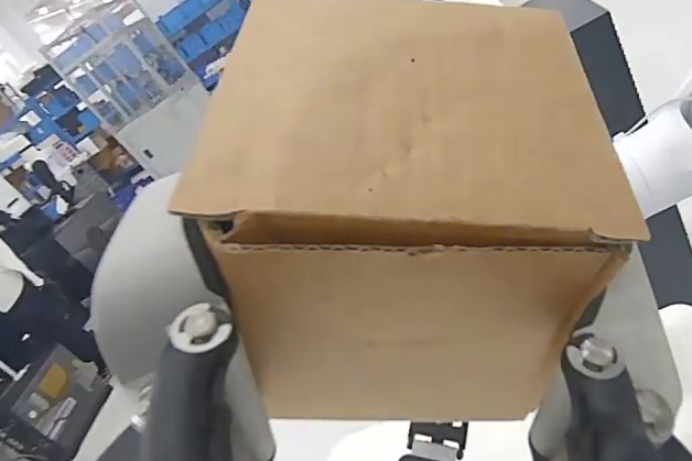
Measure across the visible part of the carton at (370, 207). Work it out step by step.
Real size ~ 8.4 cm
Opposite edges: (172, 200), (641, 218)
Size in the image = sqrt((641 - 172)**2 + (218 - 200)**2) = 469 px
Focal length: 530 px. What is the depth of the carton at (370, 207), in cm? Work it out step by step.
Distance from the camera = focal length * real size / size in the image = 530 * 8.4 / 469 = 9.5 cm
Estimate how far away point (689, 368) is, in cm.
63.7
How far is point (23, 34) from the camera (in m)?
7.167
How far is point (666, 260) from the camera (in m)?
1.359
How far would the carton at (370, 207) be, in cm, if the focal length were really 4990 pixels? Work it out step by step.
Distance from the camera = focal length * real size / size in the image = 4990 * 8.4 / 469 = 89.4 cm
